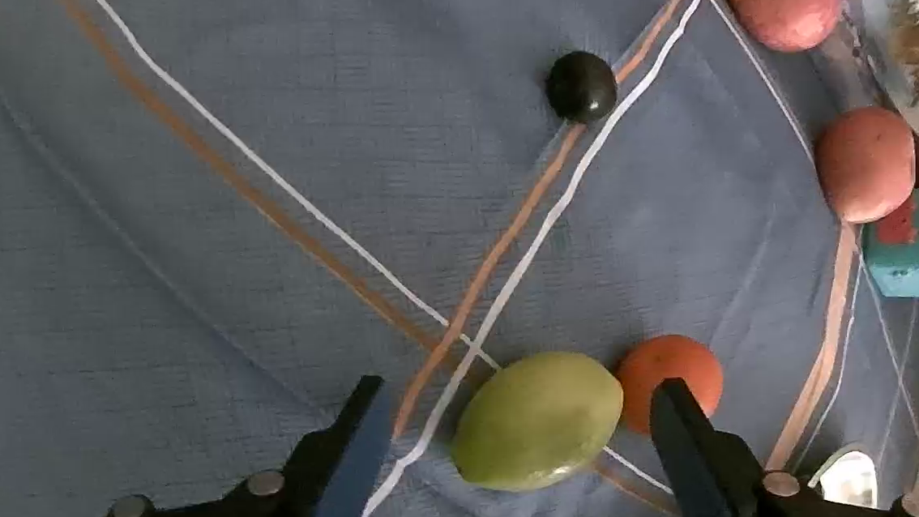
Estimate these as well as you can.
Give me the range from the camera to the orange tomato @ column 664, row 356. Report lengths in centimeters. 16.5 centimeters or so.
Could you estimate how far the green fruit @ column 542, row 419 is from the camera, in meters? Somewhere near 0.131 meters.
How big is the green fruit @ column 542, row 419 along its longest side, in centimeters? close to 5.3 centimeters
